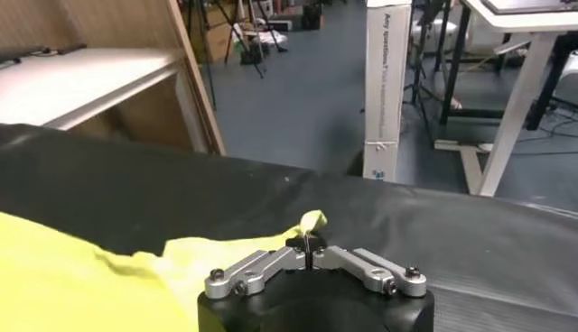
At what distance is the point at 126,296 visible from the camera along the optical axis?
25.1 centimetres

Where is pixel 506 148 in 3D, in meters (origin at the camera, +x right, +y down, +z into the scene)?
(0.818, -0.088, 1.118)

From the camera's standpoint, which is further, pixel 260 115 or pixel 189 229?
pixel 260 115

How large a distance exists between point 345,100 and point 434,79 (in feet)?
2.617

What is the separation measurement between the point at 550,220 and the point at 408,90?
7.740ft

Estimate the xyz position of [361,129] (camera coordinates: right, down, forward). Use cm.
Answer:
(49.3, -29.1, 205.8)

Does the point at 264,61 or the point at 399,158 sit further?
the point at 264,61

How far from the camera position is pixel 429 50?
3.082m

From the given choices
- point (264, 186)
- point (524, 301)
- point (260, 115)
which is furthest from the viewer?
point (260, 115)

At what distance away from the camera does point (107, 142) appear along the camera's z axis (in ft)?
1.674

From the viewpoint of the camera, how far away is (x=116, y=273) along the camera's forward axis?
0.269m

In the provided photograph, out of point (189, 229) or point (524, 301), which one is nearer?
point (524, 301)

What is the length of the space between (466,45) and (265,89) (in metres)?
2.008

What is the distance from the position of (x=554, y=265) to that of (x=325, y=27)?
16.307 ft

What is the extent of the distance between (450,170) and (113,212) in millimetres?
1601

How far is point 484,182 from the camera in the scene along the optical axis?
1.226m

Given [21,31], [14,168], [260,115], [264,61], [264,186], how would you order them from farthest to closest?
1. [264,61]
2. [260,115]
3. [21,31]
4. [14,168]
5. [264,186]

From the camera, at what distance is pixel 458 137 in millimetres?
1778

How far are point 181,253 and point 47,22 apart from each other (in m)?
2.105

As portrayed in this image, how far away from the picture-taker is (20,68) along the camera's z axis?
1072 mm

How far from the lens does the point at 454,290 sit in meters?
0.239

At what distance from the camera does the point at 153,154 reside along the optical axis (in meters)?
0.463

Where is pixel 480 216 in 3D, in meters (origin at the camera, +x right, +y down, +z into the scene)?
(0.190, 0.045, 0.296)
